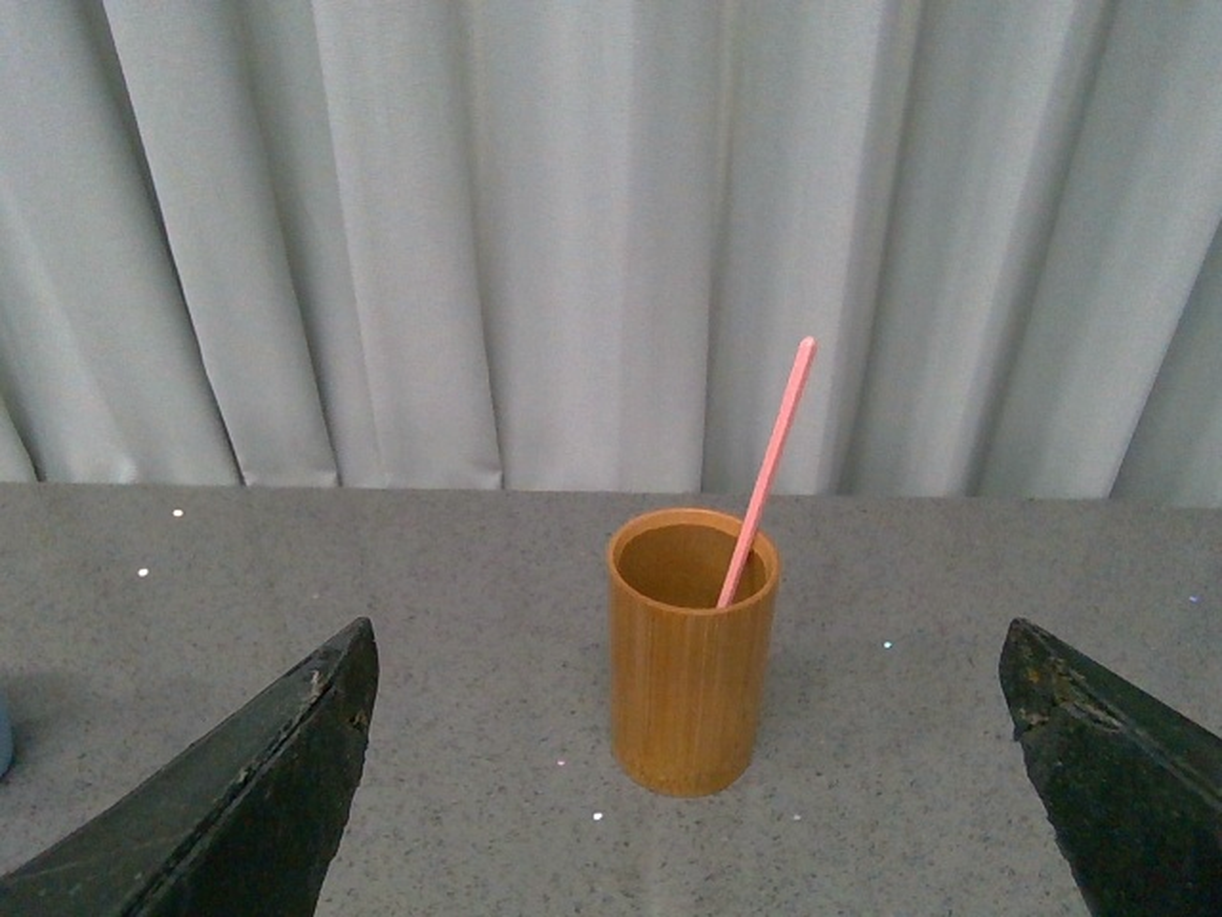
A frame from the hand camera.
Teleop here, how wide is the holder so I can set the jaws (mm)?

approximately 75 millimetres

I'd like the real length of the holder, please. In mm, please.

approximately 149 millimetres

